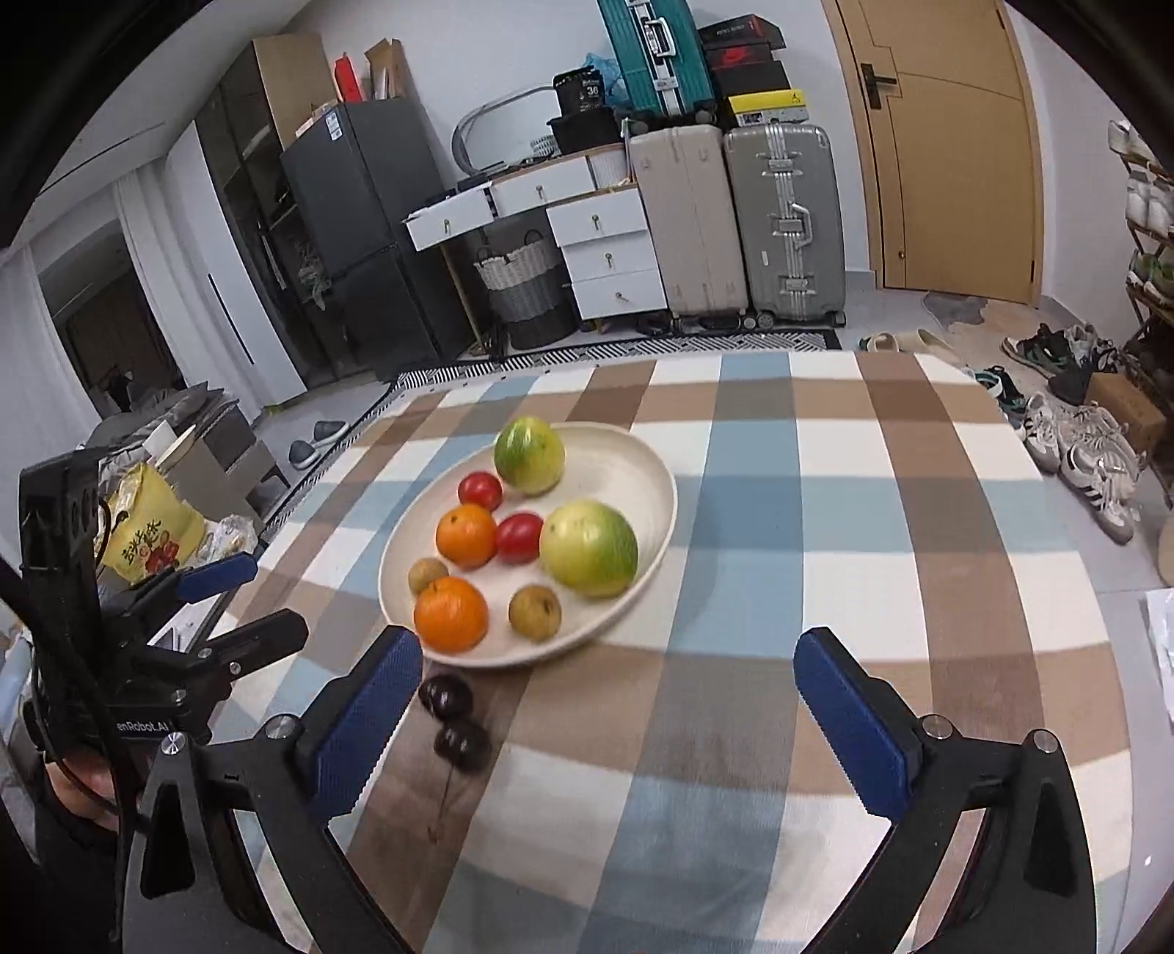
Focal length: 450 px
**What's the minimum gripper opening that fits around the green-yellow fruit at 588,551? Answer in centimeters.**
I'd put it at 5.1 cm.

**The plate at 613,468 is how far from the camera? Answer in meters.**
Roughly 0.312 m.

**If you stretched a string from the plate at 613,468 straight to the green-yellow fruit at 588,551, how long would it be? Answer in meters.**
I'd say 0.111 m.

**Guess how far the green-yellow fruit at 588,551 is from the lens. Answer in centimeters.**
Somewhere near 21.2 cm.

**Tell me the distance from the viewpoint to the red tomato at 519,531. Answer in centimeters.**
About 25.8 cm from the camera.

